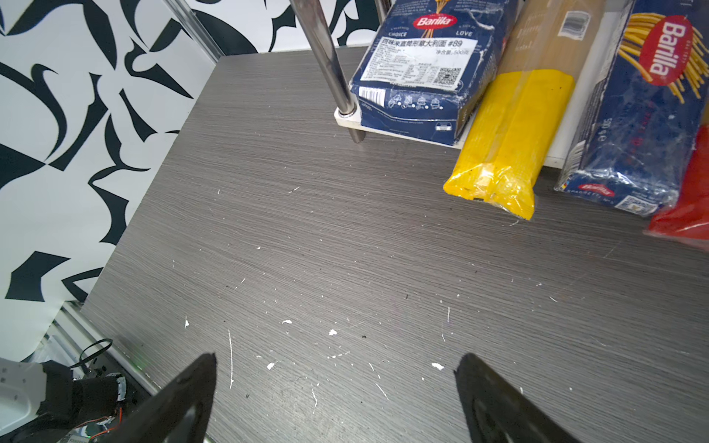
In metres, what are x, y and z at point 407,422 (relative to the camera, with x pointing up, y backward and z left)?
(-0.212, -0.283, -0.078)

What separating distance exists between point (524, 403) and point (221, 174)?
58.6cm

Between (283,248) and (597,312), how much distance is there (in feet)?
1.31

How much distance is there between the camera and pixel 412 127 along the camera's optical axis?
0.30 meters

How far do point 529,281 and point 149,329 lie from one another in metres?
0.62

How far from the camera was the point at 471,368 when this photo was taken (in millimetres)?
87

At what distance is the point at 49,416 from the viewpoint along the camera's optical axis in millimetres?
330

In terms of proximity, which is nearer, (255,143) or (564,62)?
(564,62)

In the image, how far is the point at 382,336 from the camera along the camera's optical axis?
1.059 ft

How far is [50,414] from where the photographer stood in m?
0.33

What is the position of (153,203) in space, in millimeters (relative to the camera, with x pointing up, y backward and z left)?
(47, -599, 448)

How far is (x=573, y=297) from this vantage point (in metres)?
0.27

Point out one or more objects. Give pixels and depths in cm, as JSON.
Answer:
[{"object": "yellow-ended bag", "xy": [506, 137], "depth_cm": 25.6}, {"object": "narrow Barilla box", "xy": [633, 107], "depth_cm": 21.5}, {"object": "wide Barilla box", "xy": [418, 69], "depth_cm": 28.5}]

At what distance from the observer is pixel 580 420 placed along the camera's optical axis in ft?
0.78

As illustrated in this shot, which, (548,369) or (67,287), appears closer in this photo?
(548,369)

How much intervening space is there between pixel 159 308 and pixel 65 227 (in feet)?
1.08

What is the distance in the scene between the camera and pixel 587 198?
0.23 meters
